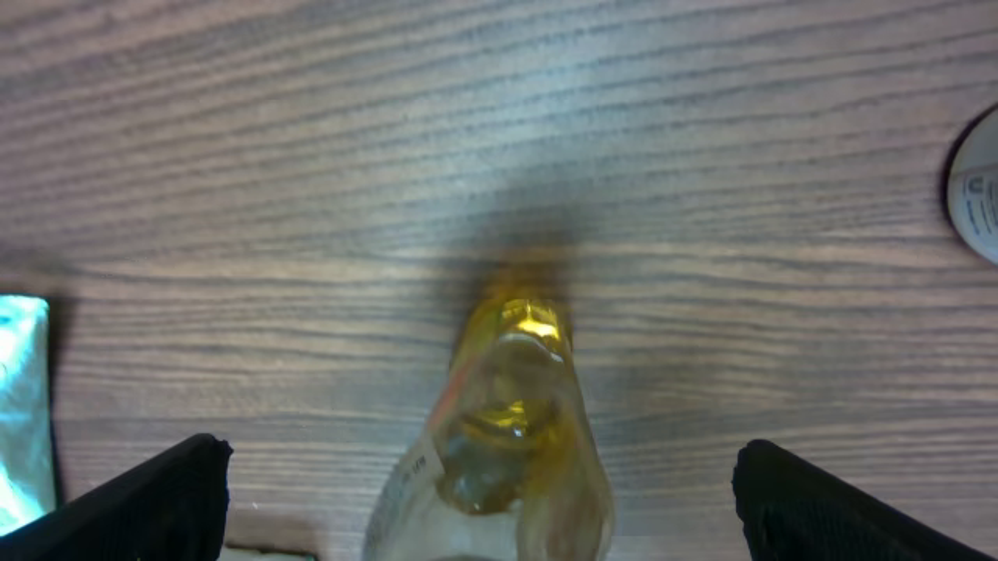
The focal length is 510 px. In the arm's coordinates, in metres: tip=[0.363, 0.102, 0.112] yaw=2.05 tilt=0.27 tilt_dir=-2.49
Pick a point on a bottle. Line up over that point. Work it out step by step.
Bottle: pixel (496, 490)
Spot straight below the gripper: (493, 463)
Gap right in the picture ≈ 0.001 m
Gap up in the picture ≈ 0.002 m
Picture right, in the arm's axes = (cos(yaw), sin(yaw)) = (cos(2.05), sin(2.05)) = (-0.461, 0.887)
Picture up, in the arm's axes = (-sin(yaw), cos(yaw)) = (-0.887, -0.461)
Move = gap right × picture right + gap up × picture up = 0.001 × (-0.461, 0.887) + 0.002 × (-0.887, -0.461) = (-0.002, 0.000) m
Target = tip + move = (0.363, 0.102) + (-0.002, 0.000) = (0.361, 0.102) m
Length of the move = √((-0.002)² + 0.000²) = 0.002 m
Already lined up (within 0.02 m)? 0.002 < 0.02, so yes
